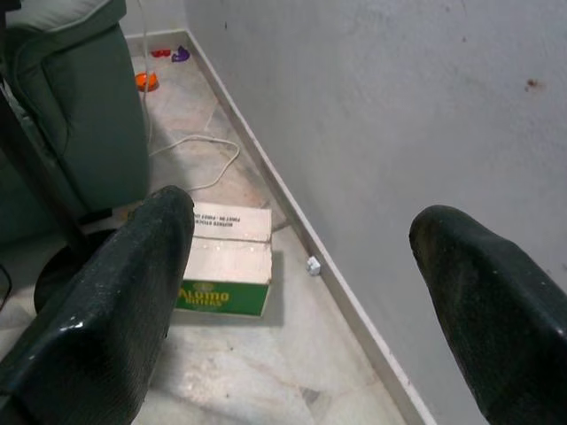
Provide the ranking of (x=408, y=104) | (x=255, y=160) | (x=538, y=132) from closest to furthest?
1. (x=538, y=132)
2. (x=408, y=104)
3. (x=255, y=160)

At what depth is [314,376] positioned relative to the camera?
0.776 meters

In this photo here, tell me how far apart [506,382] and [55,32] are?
719mm

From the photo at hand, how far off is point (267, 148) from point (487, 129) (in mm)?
689

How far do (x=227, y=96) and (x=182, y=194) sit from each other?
1.168 m

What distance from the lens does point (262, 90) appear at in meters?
0.924

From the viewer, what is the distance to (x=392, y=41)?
47.4 centimetres

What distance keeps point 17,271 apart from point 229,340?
545 millimetres

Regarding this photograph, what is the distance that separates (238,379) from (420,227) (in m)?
0.771

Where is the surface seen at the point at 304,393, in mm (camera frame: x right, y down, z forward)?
(43, 389, 757)

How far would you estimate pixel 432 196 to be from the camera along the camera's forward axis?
487mm

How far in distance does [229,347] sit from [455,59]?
69.9 centimetres

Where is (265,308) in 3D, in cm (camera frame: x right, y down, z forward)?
(-4.4, 23.7, 85.7)

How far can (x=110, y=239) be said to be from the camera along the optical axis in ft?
0.235

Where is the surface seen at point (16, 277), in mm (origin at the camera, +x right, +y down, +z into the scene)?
(-642, 163, 858)

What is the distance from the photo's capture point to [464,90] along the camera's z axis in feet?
1.310

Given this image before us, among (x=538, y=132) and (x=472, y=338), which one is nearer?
(x=472, y=338)

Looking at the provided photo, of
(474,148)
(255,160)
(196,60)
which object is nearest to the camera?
(474,148)

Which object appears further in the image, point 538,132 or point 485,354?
point 538,132

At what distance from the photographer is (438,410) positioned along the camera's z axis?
0.632m

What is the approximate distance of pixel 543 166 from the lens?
0.349 m

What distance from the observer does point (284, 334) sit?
0.824 metres

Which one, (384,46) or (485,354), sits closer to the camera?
(485,354)
